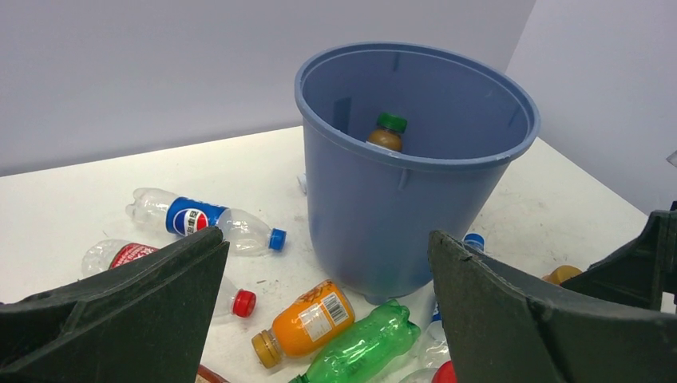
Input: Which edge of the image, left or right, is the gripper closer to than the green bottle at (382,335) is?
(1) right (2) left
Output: (2) left
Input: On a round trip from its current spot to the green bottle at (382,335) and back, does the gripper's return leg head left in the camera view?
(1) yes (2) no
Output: (1) yes
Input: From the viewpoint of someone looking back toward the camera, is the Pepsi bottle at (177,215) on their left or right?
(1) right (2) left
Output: (1) right
